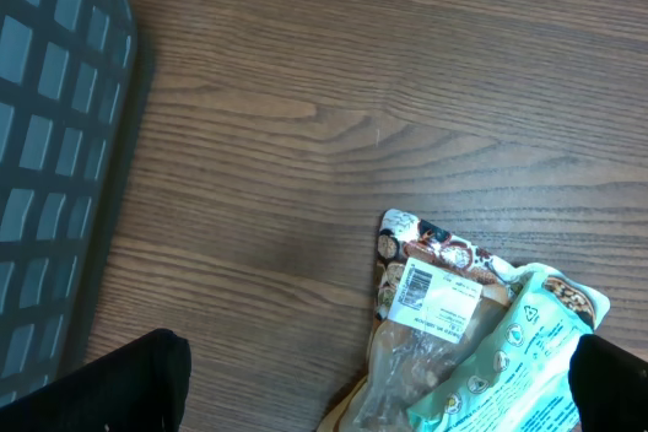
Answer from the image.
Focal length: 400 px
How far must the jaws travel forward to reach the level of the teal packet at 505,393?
Looks like 3.3 inches.
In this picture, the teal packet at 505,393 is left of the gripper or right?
My answer: right.
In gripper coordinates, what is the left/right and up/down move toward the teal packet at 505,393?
You'd move 2.9 inches to the right and 4.6 inches down.
